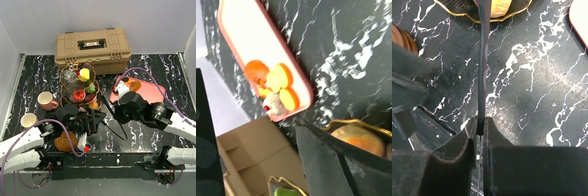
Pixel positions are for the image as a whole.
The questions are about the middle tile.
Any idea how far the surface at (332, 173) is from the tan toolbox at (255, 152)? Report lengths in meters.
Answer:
Roughly 0.461 meters.
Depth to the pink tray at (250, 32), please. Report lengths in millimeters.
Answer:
Roughly 493 millimeters.
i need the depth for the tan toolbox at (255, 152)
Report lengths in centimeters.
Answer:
Roughly 54.0 centimeters.
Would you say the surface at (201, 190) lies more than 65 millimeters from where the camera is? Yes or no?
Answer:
Yes.
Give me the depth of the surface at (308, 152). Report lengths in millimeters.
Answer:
Roughly 129 millimeters.
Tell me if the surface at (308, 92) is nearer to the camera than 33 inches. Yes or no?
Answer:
Yes.
